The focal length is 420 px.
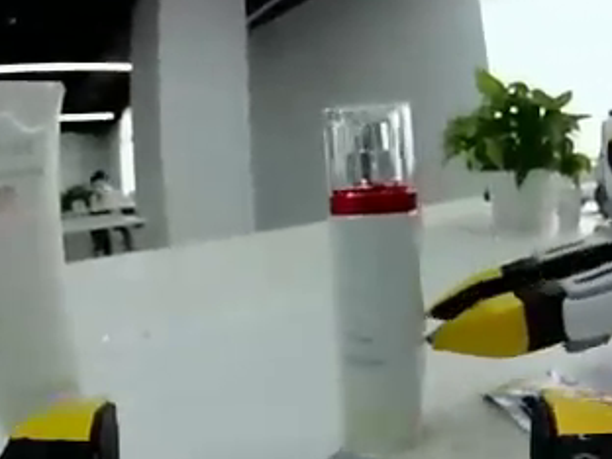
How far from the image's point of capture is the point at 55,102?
14.5cm

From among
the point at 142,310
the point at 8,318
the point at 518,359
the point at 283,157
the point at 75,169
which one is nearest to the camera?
the point at 8,318

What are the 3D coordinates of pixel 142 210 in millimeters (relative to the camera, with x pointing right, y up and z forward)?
(-1221, 132, 2937)

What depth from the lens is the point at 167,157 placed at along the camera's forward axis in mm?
2619

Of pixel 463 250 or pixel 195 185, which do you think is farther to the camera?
pixel 195 185

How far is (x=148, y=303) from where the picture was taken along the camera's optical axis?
0.50m

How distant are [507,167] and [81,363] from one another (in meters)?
0.87

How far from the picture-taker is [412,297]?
18.1cm

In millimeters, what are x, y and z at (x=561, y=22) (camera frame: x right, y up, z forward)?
(1503, 1207, 1885)

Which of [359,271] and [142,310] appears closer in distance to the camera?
[359,271]

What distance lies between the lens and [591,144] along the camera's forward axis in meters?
1.92

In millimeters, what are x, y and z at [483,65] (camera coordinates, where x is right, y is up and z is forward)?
(1128, 1036, 2331)

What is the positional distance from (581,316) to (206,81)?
297.3 cm

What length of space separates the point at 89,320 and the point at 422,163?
2.67 metres

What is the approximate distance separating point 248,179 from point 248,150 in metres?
0.22

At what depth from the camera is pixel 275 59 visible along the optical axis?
3.83 m

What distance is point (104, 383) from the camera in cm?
27.6

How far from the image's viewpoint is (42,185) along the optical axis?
0.14 meters

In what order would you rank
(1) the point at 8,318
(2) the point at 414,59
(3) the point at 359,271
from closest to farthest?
(1) the point at 8,318 < (3) the point at 359,271 < (2) the point at 414,59

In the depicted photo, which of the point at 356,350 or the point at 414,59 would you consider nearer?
the point at 356,350

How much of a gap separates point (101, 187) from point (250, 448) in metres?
4.80

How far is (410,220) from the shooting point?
0.578 ft

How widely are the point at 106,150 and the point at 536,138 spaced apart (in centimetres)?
495.1
